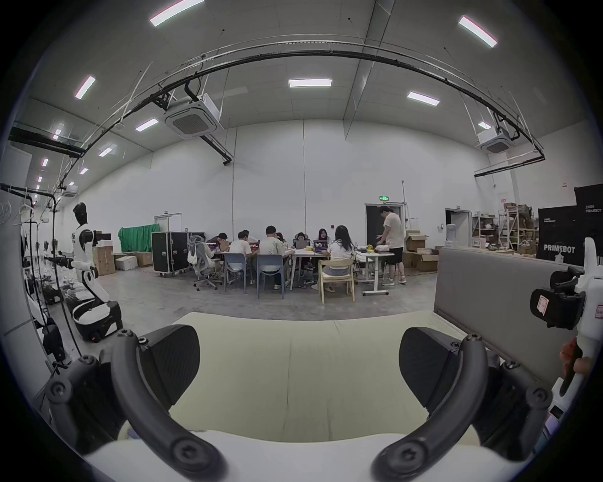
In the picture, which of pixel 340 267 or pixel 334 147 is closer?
pixel 340 267

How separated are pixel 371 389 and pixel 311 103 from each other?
261.17 inches

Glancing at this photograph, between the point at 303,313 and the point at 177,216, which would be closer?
the point at 303,313

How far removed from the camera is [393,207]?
5.963m

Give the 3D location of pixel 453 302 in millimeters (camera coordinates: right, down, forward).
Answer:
(1040, 414, 886)

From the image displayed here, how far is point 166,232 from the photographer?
3943 mm

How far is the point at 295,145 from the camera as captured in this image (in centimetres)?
572.4

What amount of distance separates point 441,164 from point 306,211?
20.232 ft

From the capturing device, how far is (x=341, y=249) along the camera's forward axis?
8.774 ft

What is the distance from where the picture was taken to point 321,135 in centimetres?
568.3

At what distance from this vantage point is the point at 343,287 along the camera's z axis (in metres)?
3.601

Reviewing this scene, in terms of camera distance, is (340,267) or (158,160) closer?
(340,267)

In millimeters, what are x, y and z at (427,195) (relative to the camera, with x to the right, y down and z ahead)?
(4897, -1791, 5700)

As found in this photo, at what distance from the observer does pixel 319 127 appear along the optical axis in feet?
18.599

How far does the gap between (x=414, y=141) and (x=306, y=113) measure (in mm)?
4462

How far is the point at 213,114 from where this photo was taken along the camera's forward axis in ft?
8.017

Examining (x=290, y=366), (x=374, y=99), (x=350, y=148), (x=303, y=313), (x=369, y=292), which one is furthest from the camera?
(x=350, y=148)

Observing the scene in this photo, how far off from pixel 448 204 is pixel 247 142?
27.395 ft

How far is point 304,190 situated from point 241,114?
3595 mm

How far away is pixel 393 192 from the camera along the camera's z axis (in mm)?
5728

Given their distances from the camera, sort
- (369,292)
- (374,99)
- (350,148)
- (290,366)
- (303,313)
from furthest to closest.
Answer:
1. (350,148)
2. (374,99)
3. (369,292)
4. (303,313)
5. (290,366)

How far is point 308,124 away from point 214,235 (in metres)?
5.359

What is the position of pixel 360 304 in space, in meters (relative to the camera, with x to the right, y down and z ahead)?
(0.934, 0.998, 2.638)
